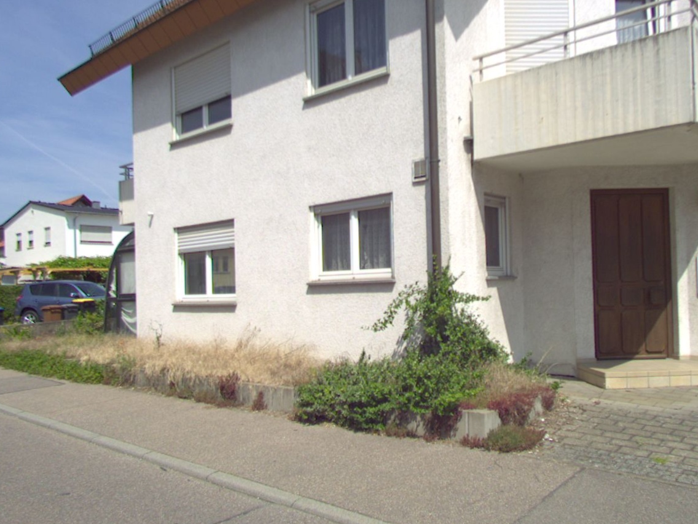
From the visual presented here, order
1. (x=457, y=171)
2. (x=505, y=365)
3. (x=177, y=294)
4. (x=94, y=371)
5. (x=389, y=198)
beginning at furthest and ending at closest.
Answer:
(x=177, y=294) > (x=94, y=371) > (x=389, y=198) > (x=457, y=171) > (x=505, y=365)

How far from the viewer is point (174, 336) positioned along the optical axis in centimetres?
1041

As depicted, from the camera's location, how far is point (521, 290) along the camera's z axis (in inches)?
316

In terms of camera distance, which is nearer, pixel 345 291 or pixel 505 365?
pixel 505 365

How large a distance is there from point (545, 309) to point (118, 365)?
6.20m

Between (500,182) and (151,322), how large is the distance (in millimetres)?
6635

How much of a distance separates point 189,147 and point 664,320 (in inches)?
296

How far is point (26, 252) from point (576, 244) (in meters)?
49.6

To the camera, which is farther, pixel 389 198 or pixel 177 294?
pixel 177 294

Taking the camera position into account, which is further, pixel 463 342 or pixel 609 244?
pixel 609 244

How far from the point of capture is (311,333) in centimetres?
822

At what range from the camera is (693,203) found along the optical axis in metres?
7.62

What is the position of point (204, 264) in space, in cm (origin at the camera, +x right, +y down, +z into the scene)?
(-251, 4, 1069)

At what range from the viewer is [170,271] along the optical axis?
10532 mm

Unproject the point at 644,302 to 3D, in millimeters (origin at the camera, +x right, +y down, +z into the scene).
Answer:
(3737, 504, 7682)

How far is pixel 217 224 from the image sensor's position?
975 cm

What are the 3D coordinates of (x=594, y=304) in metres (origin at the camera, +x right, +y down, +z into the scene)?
(3.06, 0.52, 7.58)

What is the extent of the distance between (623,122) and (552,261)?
226 centimetres

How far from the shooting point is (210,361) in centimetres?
823

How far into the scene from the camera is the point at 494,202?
25.6ft

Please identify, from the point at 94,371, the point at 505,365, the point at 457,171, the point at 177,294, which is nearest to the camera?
the point at 505,365

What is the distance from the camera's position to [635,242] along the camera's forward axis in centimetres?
776

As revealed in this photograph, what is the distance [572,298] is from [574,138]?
218 centimetres
